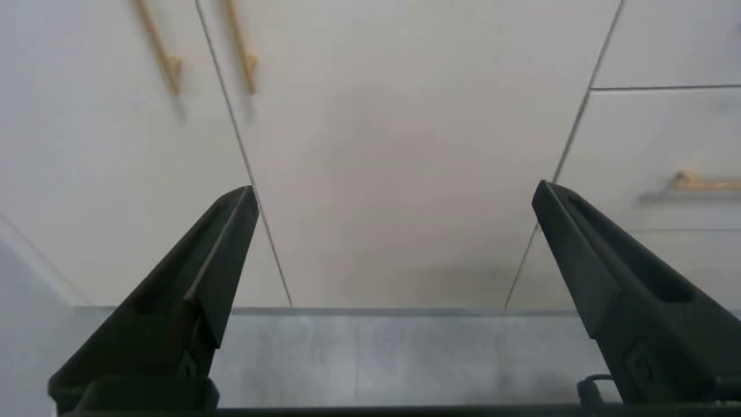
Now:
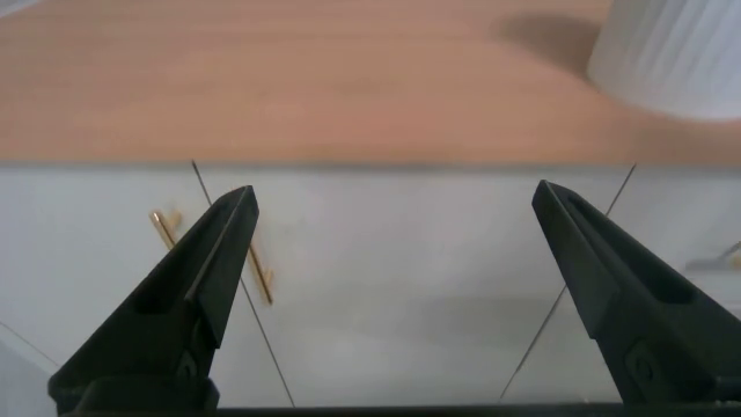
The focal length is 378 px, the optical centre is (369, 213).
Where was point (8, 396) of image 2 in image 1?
out of view
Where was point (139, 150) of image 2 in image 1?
out of view
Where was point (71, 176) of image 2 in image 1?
out of view
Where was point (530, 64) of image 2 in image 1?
out of view
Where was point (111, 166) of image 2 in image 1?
out of view
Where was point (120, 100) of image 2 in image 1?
out of view
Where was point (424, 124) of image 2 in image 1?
out of view
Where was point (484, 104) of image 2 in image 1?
out of view
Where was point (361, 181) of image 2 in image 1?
out of view
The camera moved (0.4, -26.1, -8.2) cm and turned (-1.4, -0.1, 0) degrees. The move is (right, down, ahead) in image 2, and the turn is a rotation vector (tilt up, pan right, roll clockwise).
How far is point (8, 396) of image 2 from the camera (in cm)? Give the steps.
Match in image 1: out of view, so can't triangulate
Depth ≈ 63.5 cm
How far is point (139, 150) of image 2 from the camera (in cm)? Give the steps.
Match in image 1: out of view, so can't triangulate
Depth ≈ 32.3 cm
